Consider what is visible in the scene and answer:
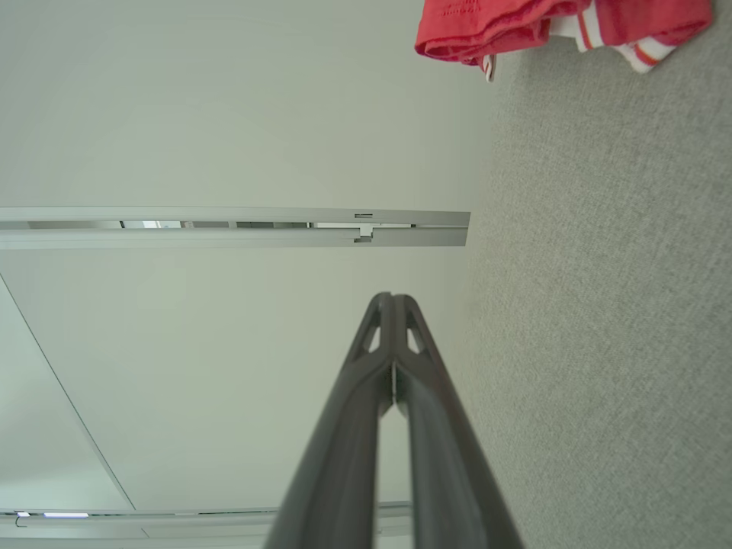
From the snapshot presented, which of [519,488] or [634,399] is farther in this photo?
[519,488]

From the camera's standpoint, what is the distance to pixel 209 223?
2.103 feet

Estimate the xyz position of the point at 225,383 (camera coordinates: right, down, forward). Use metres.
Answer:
(-0.294, 0.229, 0.805)

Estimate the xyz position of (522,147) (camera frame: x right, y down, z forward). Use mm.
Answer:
(115, -93, 271)

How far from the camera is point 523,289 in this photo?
26.6cm

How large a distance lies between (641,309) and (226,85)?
57.9 cm

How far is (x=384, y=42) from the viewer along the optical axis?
0.54 meters

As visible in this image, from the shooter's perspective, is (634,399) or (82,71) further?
(82,71)

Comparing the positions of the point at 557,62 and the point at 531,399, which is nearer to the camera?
the point at 557,62

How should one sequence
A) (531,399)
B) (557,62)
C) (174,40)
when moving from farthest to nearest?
(174,40) → (531,399) → (557,62)

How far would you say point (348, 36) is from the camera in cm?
52.6

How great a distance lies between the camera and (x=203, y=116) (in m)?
0.56

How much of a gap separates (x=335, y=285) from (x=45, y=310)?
53.8 centimetres

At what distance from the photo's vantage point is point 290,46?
525 mm

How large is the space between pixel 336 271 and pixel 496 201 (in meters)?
0.43

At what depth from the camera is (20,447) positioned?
0.88 metres

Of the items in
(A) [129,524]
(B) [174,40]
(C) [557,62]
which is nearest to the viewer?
(C) [557,62]

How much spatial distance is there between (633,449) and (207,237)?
635mm

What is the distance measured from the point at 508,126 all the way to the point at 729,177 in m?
0.20

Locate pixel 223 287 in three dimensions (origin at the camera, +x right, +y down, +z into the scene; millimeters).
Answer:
(-258, 25, 699)

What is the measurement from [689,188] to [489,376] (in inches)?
9.27

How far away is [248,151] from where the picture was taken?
0.59 meters

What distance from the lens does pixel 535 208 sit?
0.821ft
